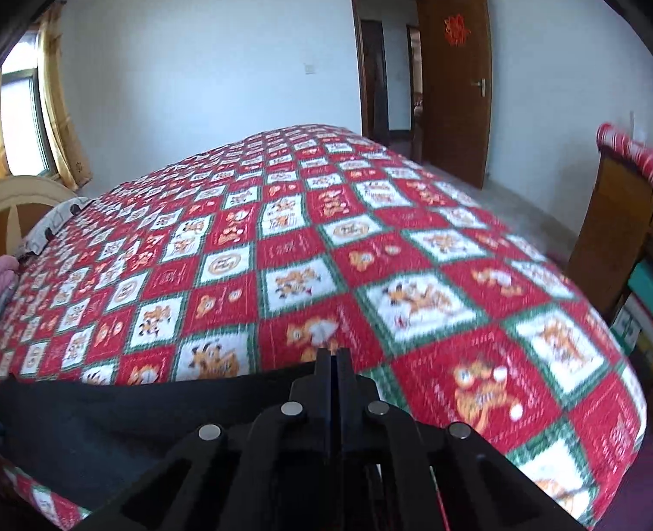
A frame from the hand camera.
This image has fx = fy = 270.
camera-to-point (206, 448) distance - 0.056 m.
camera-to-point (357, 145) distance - 0.836 m.
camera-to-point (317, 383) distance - 0.093 m.
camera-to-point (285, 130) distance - 1.292 m.
